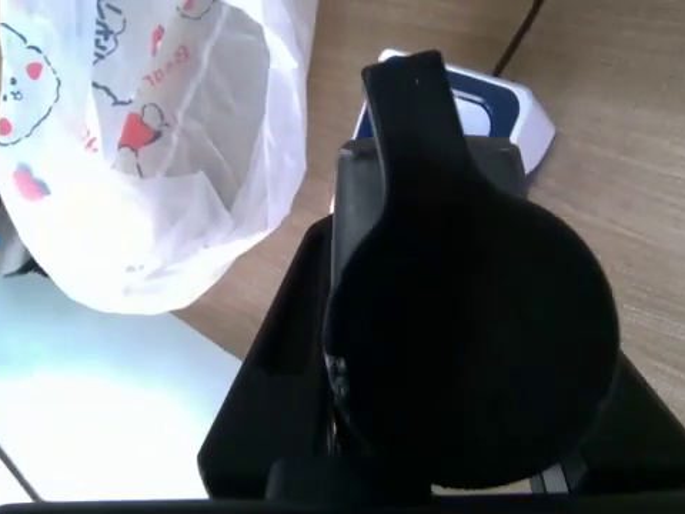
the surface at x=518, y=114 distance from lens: 220 millimeters
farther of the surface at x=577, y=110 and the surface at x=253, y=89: the surface at x=253, y=89
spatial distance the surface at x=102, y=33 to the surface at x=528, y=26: 314 millimeters
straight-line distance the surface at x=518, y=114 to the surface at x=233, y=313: 282 millimeters
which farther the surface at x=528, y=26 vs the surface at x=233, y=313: the surface at x=233, y=313
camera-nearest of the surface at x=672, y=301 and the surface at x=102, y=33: the surface at x=672, y=301
